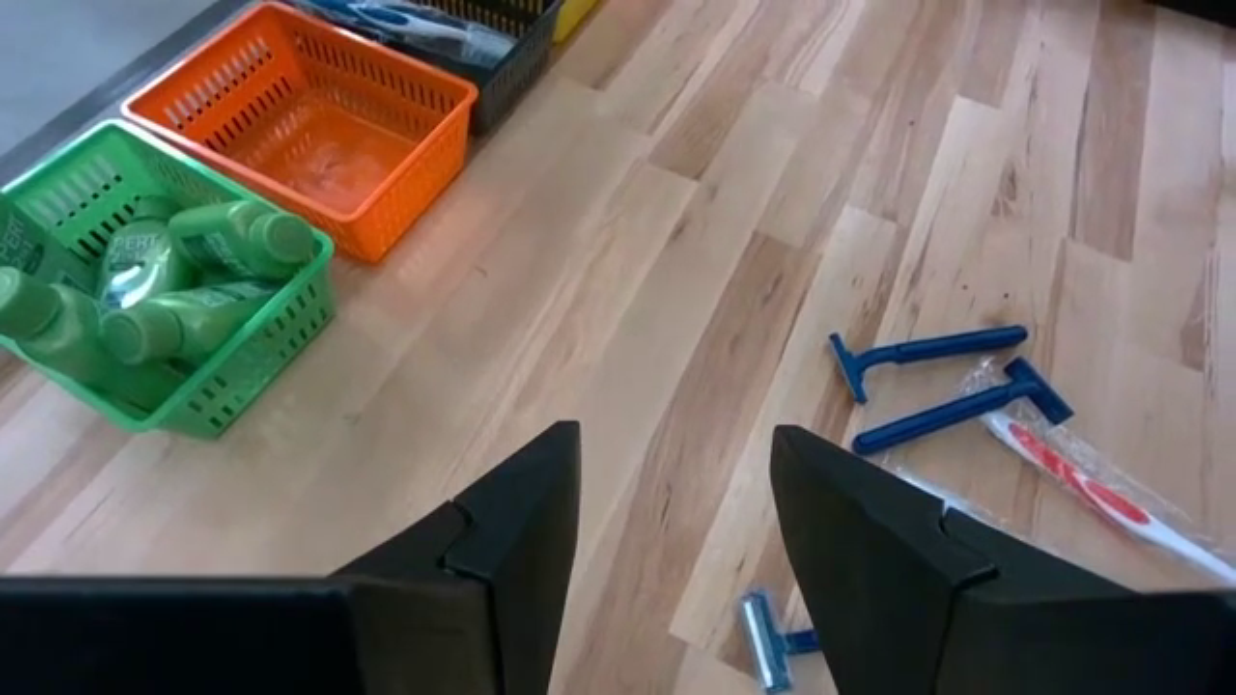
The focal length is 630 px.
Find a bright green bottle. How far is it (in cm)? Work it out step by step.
Location: (49, 315)
Edge pixels: (65, 376), (100, 307)
Apparent span = √((100 - 65)² + (376 - 307)²) = 77 px
Real span ≈ 2.9 cm
Distance = focal length · real span / apparent span = 630 · 2.9 / 77 = 23.7 cm
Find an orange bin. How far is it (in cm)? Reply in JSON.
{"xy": [311, 112], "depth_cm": 40.1}
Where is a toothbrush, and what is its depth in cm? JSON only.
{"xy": [1134, 520], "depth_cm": 30.1}
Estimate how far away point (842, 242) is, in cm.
38.3
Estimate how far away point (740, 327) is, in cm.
35.0
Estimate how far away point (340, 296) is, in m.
0.343
